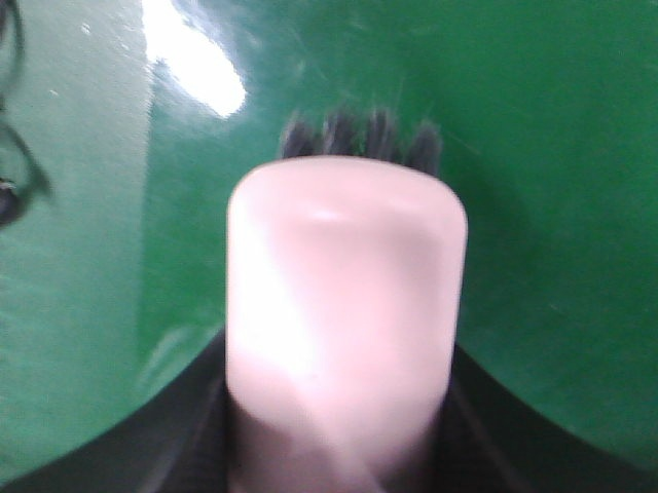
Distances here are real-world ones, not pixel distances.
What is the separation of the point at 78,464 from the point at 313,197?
4.8cm

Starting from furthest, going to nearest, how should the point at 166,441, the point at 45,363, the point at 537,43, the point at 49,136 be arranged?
1. the point at 45,363
2. the point at 49,136
3. the point at 537,43
4. the point at 166,441

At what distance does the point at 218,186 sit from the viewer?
0.721 feet

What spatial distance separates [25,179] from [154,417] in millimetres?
185

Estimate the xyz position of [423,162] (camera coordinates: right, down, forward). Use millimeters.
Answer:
(37, -26, 196)

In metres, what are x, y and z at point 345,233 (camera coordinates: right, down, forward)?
(0.003, 0.001, 0.077)

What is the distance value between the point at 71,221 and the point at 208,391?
0.553ft

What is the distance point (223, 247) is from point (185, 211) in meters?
0.02

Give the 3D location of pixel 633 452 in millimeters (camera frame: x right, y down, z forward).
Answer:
(147, 106, 244)

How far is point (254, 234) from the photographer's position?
8.1cm

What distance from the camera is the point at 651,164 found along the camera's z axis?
8.13 inches

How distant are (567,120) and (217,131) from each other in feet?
0.46

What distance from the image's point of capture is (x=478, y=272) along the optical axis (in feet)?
0.73

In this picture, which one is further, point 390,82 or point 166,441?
point 390,82

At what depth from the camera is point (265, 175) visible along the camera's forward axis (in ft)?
0.28

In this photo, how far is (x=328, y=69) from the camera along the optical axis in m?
0.20

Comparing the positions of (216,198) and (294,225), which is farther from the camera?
(216,198)

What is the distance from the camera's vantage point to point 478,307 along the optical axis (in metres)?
0.23

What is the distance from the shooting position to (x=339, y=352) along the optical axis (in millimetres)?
81

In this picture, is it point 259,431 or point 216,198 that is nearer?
point 259,431

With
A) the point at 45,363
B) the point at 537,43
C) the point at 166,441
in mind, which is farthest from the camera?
the point at 45,363

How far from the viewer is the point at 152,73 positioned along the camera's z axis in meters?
0.21

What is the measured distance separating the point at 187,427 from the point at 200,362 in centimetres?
2.1
